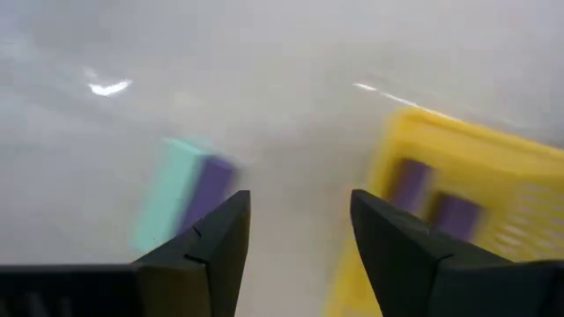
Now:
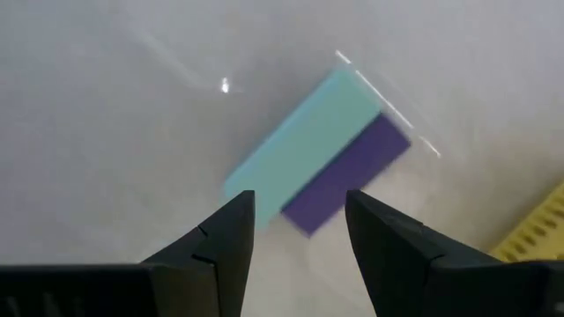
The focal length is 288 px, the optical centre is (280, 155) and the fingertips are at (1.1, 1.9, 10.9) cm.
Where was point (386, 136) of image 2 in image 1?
[216, 172]
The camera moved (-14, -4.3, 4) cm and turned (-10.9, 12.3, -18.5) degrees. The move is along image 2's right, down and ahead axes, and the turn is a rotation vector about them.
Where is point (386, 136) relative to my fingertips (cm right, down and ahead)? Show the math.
In image 1: (216, 172)
Lens distortion: small
Without the rotation = (216, 172) rotated by (10.9, -12.3, 18.5) degrees = (153, 83)
Shift in x = 153 - 386 = -233 px
Pixels from centre = 153 - 280 = -127 px
Depth = (focal length * move right - pixels from centre * move ahead) / shift = (288 * (-14) - (-127) * 4) / (-233) = (-4032 - (-508)) / (-233) = -3524 / (-233) = 15.1 cm
Right of the camera = (x - centre x) * depth / focal length = (386 - 280) * 15.1 / 288 = 5.6 cm
Down from the camera = (y - centre y) * depth / focal length = (136 - 155) * 15.1 / 288 = -1.0 cm
From the fingertips = (right, down, depth) - fingertips = (5.6, -1.0, 15.1) - (1.1, 1.9, 10.9) = (4.5, -2.9, 4.2) cm
If I closed now, would that point be between the fingertips? no
